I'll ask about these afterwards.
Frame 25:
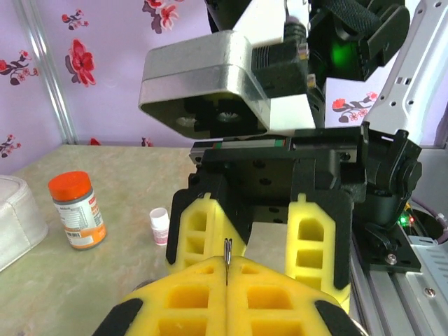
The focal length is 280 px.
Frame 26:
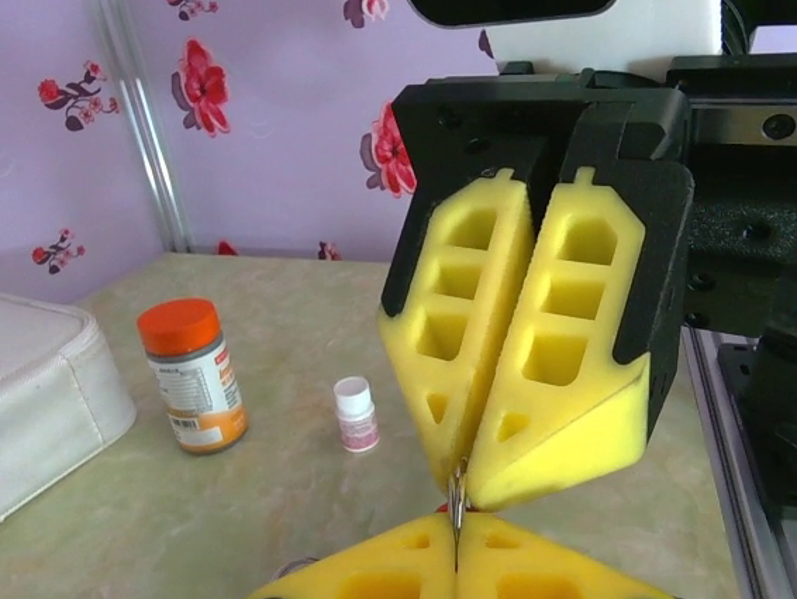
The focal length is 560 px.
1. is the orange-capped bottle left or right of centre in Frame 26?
left
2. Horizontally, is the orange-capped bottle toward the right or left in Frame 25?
left
